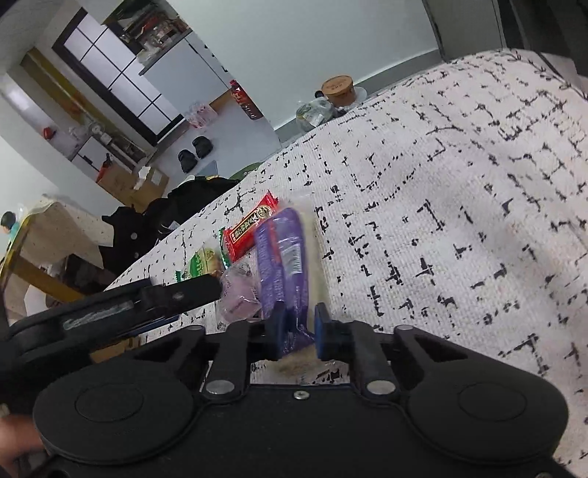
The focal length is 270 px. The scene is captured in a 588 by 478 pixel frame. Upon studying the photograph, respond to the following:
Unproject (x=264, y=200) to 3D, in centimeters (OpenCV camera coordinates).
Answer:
(-3.2, -3.7, 24.1)

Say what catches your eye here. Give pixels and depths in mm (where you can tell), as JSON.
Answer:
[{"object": "red bar", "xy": [250, 228]}, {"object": "long purple packet", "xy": [283, 254], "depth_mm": 167}]

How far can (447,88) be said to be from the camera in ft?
0.67

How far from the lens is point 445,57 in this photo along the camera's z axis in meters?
0.95

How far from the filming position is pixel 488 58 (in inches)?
7.50

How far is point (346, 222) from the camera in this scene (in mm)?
202

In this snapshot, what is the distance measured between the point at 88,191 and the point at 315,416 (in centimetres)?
188.2

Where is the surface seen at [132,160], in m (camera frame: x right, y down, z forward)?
(-1.890, -0.916, 2.553)

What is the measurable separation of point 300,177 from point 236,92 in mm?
1437

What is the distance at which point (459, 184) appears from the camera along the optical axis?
0.479 feet

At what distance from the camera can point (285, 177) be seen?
27.8cm

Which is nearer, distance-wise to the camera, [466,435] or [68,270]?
[466,435]

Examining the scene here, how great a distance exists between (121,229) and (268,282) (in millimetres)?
1366

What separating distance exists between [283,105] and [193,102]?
54.38 inches

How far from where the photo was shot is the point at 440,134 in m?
0.17

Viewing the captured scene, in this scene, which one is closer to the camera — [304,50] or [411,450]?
[411,450]

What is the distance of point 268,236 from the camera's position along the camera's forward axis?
18.9 centimetres

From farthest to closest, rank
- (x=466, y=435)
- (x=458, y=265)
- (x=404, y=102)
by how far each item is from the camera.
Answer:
(x=404, y=102) → (x=458, y=265) → (x=466, y=435)
